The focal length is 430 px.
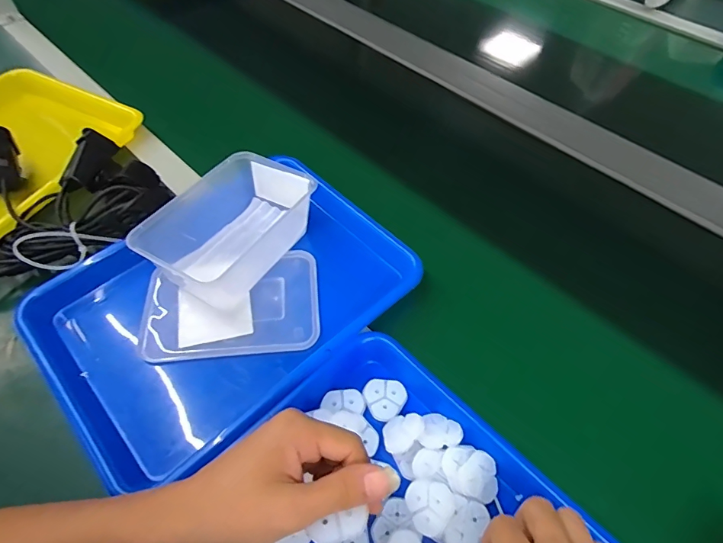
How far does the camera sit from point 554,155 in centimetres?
68.2

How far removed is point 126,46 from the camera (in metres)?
0.894

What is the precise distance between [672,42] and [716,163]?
0.301 metres

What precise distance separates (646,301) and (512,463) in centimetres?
43.2

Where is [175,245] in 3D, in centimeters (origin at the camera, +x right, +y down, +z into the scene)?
(-19.2, -2.7, 44.6)

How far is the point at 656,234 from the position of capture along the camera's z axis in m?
0.623

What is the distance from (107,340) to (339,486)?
303mm

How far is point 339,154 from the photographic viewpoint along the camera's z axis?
5.310ft

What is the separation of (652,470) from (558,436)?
11.9 centimetres

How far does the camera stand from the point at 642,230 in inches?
24.88

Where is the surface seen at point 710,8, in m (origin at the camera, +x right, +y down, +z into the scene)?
(0.793, -0.599, 0.978)

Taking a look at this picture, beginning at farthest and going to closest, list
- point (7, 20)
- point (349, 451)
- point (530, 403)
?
point (7, 20) > point (530, 403) > point (349, 451)

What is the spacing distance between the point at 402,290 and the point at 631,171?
0.609 meters

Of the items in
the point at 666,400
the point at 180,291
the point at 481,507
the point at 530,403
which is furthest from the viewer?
the point at 530,403

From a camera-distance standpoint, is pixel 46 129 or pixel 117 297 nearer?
pixel 117 297

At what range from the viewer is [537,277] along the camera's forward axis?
702mm

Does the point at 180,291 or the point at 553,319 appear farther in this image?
the point at 553,319

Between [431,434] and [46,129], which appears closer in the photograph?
[431,434]

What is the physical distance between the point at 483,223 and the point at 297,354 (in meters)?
0.452

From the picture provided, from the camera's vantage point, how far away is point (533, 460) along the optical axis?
656mm

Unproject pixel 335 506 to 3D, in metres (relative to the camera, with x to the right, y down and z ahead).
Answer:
(-0.015, 0.135, 0.247)

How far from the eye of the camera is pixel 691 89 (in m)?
0.967

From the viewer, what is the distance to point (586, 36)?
1.045 metres
